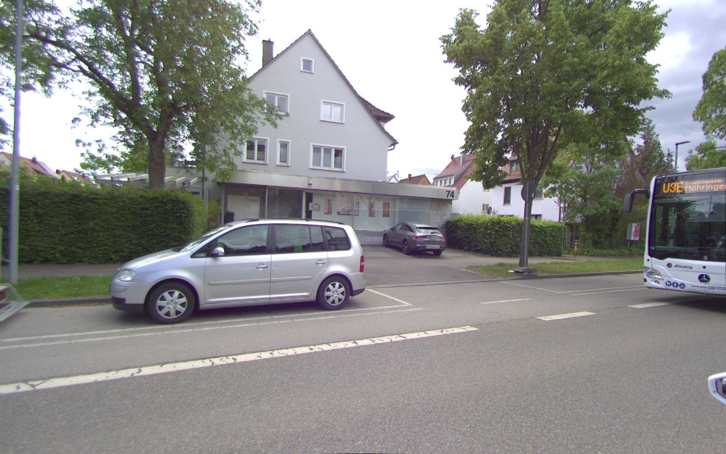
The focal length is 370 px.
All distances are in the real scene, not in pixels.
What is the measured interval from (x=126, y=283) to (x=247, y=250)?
1.76 metres

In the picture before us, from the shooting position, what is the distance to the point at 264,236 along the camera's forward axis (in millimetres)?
6414

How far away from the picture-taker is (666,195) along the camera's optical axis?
30.0ft

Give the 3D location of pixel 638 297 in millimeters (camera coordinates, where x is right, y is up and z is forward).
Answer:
(6617, -1568, 9033)

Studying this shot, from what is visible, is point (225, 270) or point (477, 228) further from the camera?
point (477, 228)

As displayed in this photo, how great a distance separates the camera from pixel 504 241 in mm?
18402

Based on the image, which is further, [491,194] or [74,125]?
[491,194]

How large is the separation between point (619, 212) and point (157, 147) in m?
25.5

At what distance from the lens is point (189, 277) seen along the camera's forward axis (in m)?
5.73

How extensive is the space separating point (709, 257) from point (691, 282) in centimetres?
64

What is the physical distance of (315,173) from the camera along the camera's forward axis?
72.1 feet

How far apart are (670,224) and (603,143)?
16.2ft

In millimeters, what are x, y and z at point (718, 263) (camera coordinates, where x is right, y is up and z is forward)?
(7634, -707, 8067)

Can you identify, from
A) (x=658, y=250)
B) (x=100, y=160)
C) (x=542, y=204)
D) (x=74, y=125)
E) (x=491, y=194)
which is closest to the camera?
(x=658, y=250)

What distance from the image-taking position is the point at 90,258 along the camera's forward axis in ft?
36.4

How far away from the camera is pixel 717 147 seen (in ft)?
91.8

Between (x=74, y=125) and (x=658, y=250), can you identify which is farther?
(x=74, y=125)

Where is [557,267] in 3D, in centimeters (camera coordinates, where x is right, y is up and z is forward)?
(717, -135, 1393)

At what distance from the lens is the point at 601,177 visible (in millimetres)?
20908

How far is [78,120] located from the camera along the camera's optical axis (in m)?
16.1

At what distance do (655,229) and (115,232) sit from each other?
48.5 feet

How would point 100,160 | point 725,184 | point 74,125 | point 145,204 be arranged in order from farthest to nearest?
point 100,160, point 74,125, point 145,204, point 725,184

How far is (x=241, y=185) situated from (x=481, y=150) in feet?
42.4
